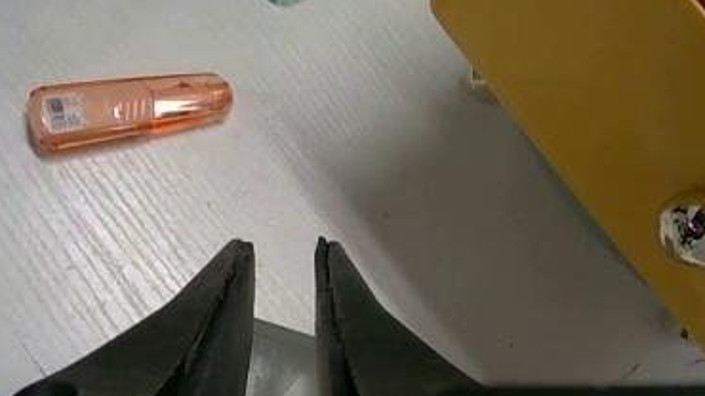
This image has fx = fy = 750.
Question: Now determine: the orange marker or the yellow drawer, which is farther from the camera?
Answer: the orange marker

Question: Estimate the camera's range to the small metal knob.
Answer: approximately 21.3 centimetres

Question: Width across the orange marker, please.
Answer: approximately 2.5 centimetres

